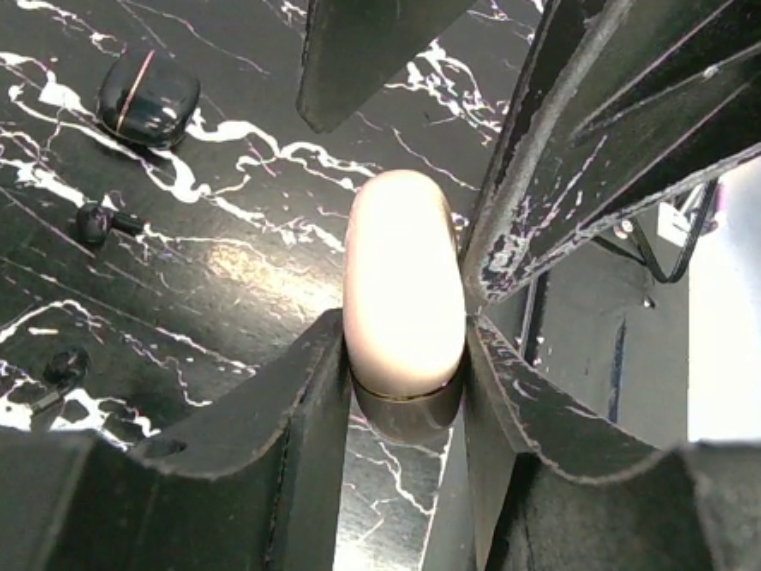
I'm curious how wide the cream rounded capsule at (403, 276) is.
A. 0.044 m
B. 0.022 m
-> B
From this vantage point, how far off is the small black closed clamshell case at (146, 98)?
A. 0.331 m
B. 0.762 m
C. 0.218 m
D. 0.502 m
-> A
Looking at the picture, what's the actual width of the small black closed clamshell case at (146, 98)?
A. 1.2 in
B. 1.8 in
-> B
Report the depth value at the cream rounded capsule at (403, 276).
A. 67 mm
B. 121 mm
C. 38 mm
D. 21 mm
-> B
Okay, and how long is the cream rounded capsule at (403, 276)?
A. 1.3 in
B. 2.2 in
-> B
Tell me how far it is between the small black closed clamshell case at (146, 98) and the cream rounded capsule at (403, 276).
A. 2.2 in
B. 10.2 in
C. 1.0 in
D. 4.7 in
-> B
